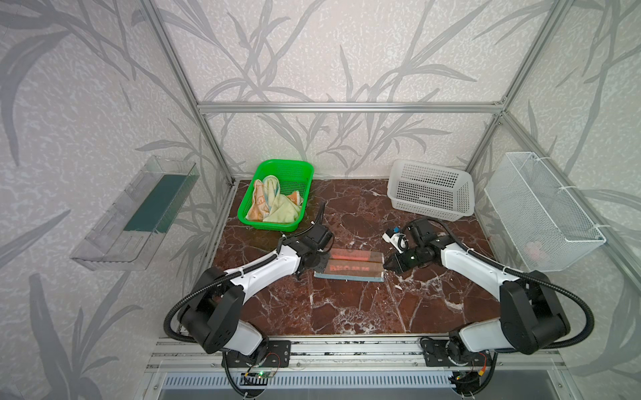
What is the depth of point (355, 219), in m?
1.09
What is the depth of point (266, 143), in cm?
112.7
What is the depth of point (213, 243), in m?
1.03
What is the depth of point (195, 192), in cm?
99.6
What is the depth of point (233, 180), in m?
1.26
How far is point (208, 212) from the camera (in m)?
1.09
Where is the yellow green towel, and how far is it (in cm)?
(282, 209), 103.8 cm
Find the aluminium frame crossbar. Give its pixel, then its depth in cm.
(334, 107), 96.7 cm
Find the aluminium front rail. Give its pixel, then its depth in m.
(304, 353), 0.767 m
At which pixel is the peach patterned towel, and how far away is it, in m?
(259, 209), 1.034 m
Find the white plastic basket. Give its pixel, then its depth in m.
(446, 193), 1.175 m
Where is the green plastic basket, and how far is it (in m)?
(275, 198), 1.066 m
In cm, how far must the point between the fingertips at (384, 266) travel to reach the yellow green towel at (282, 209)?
47.6
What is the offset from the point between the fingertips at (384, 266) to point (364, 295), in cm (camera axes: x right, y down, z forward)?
-6.9, 10.4, 1.2
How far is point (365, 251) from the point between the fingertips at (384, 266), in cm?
13.0
